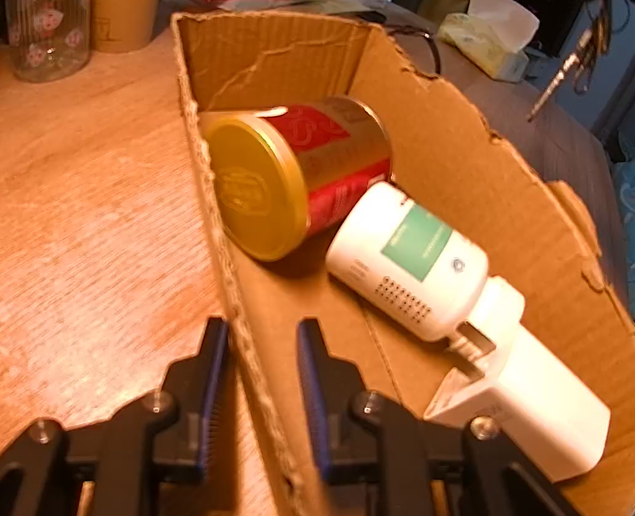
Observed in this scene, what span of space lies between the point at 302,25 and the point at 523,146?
0.27m

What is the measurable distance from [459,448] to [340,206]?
0.09 meters

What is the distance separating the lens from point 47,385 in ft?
0.33

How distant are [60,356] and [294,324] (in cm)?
8.8

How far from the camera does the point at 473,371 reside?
123mm

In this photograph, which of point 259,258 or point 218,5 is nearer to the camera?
point 259,258

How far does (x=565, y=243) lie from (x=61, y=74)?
307 millimetres

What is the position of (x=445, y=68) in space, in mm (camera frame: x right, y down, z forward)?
(167, -229, 410)

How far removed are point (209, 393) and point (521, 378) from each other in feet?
0.29

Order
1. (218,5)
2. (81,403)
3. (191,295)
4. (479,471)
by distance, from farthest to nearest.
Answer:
(218,5), (191,295), (81,403), (479,471)

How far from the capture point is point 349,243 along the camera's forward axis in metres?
0.13

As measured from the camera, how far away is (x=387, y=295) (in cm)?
13.6

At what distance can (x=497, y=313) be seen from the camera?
129 millimetres

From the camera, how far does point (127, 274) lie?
13.5cm

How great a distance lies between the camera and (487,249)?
163 mm

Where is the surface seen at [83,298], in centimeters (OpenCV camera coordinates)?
(-8.7, 1.7, 12.2)

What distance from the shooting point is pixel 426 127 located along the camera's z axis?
185 millimetres

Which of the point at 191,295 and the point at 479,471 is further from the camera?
the point at 191,295

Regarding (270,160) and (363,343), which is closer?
(270,160)

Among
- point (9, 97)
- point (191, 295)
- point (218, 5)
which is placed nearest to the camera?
point (191, 295)

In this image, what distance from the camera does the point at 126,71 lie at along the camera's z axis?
22.2cm

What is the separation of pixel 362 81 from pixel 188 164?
0.12m

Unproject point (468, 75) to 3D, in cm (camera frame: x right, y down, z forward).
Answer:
(20.5, -23.1, 42.6)
